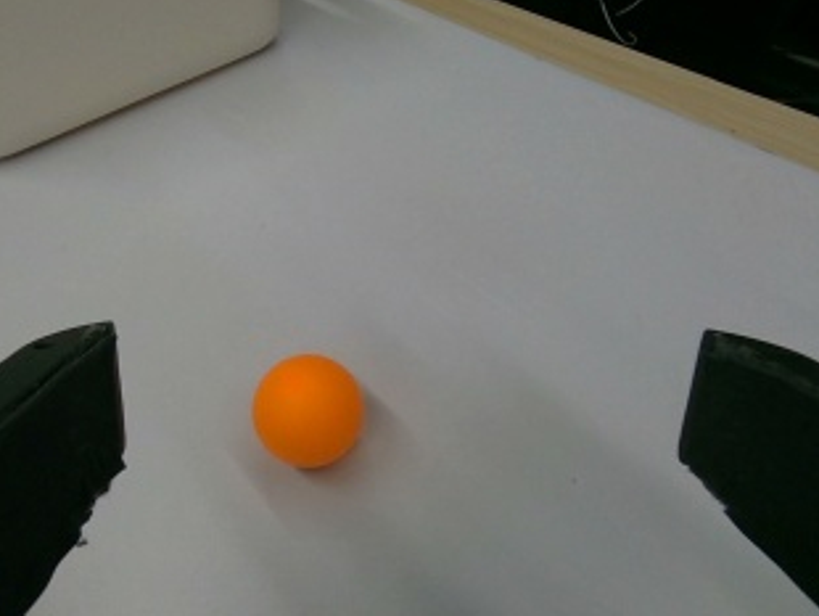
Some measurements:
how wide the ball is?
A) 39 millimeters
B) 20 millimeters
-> A
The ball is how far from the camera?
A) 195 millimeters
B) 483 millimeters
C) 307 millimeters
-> A
